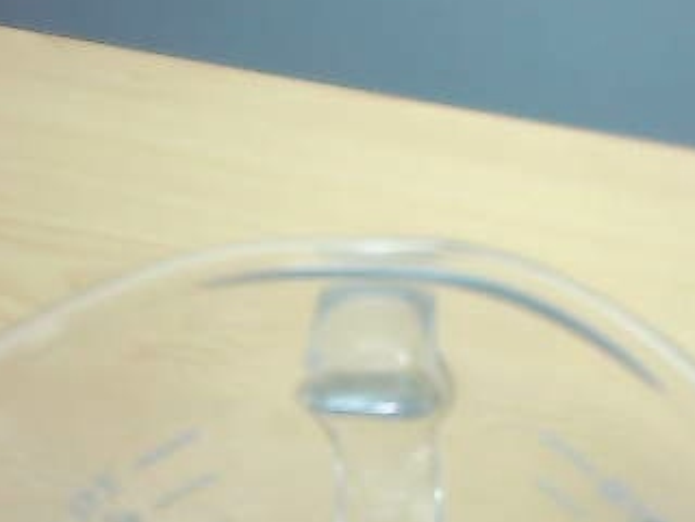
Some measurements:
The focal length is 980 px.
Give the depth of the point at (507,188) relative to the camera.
Approximately 46.5 cm.
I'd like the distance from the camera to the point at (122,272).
About 41.0 cm from the camera.
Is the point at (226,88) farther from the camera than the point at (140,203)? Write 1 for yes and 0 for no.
1
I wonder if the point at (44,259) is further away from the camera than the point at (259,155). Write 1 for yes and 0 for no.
0
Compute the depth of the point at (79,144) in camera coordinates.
Somewhere near 49.2 cm.
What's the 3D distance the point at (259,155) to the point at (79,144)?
It comes to 8.5 cm.
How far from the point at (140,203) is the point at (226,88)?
My estimate is 11.6 cm.
